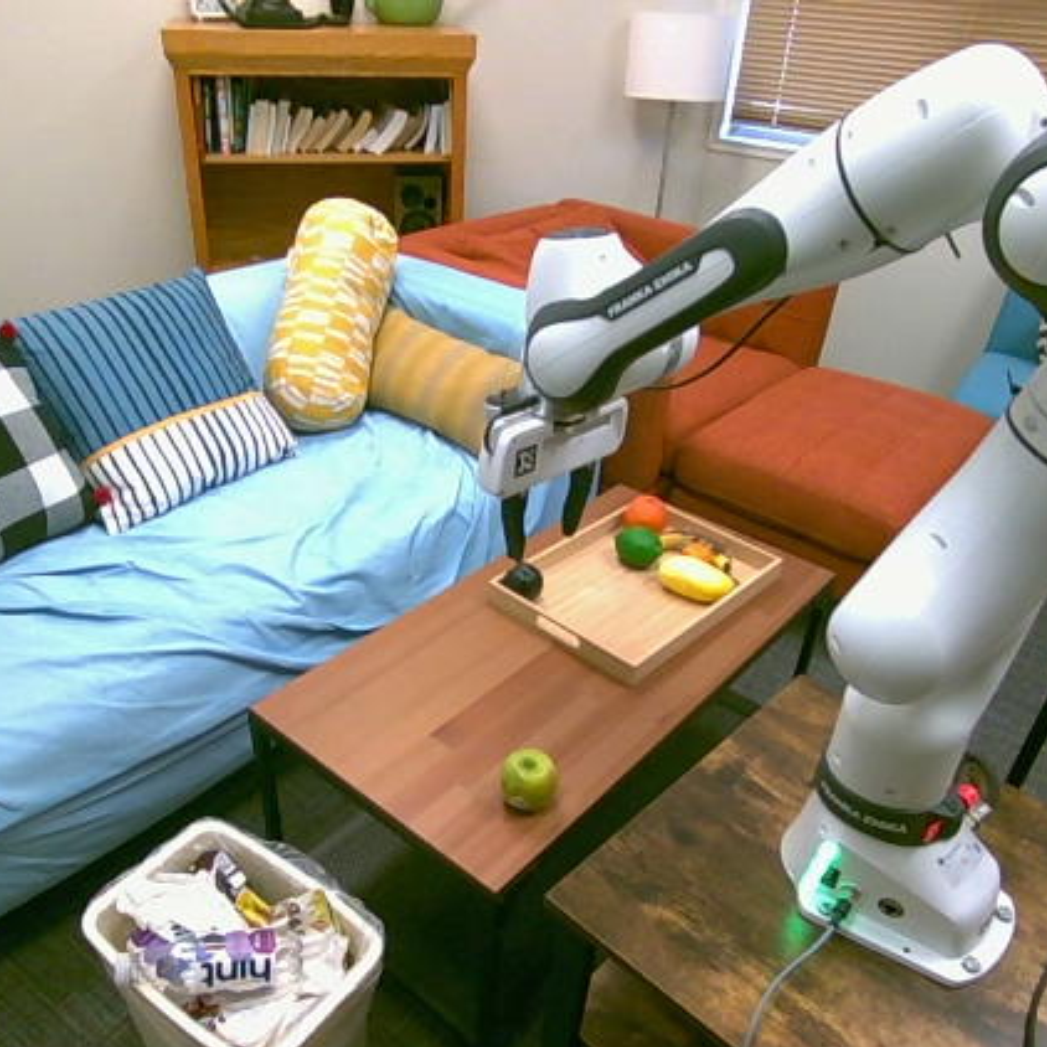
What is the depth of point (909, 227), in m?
0.704
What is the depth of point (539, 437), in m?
1.024
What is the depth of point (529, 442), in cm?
102.0
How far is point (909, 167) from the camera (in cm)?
67.0
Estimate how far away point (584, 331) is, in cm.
83.9
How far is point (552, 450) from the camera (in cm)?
104.7
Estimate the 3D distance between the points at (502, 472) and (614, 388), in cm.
17.7
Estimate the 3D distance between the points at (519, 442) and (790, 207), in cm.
35.4
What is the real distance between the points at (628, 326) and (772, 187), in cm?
14.6
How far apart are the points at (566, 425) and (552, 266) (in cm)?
16.5
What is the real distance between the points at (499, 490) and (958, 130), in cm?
50.4
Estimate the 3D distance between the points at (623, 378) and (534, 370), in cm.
7.9
